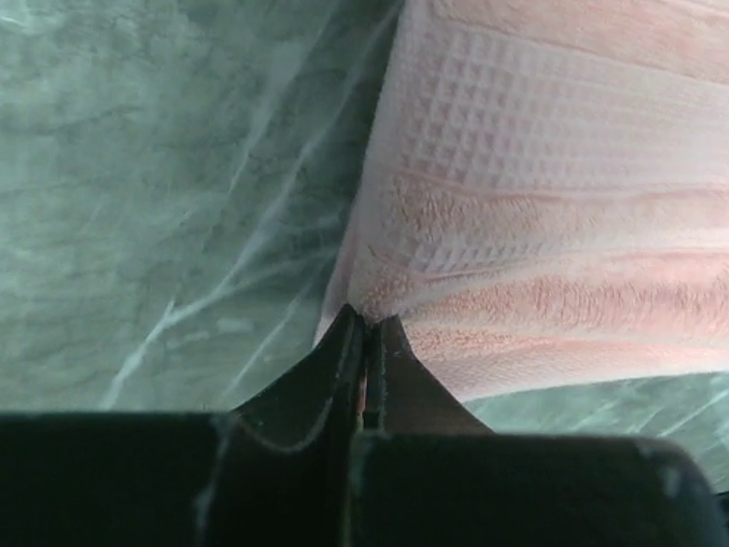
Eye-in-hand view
**Which is closer: the surface at <498, 339>, the surface at <292, 198>? Reply in plain English.**
The surface at <292, 198> is closest.

**How far does the camera sit from the surface at <298, 409>? Reply in plain English.**
Approximately 83 mm.

**For this image, is the camera closer to the surface at <276, 266> or not, when compared with the surface at <583, 44>? Write 1 for yes and 0 for no.**
0

**Checking: how far is the surface at <292, 198> from the surface at <298, 409>? Reply in plain English.**
Just about 59 mm.

**Guess how far the surface at <636, 295> is from the lens. Reply in plain English.**
Around 171 mm.

